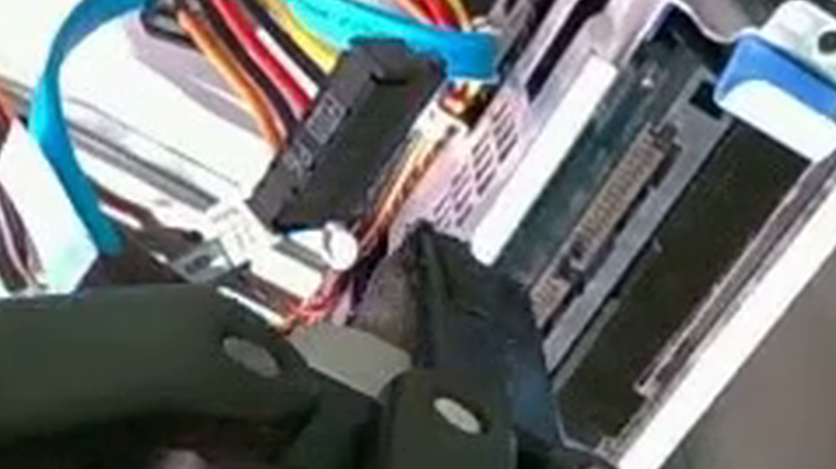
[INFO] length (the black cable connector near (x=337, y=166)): 2.4 centimeters.
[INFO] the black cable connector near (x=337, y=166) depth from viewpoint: 15.6 centimeters.
